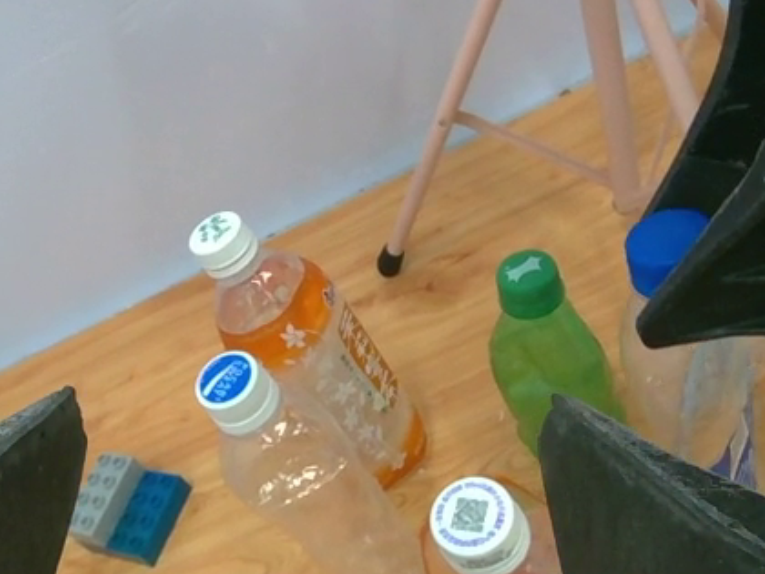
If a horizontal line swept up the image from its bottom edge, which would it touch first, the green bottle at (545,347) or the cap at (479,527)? the cap
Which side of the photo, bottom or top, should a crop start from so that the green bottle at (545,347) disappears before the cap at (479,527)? top
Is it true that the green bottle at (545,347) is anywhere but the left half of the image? yes
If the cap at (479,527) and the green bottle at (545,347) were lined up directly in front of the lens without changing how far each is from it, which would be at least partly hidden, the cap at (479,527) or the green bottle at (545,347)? the green bottle
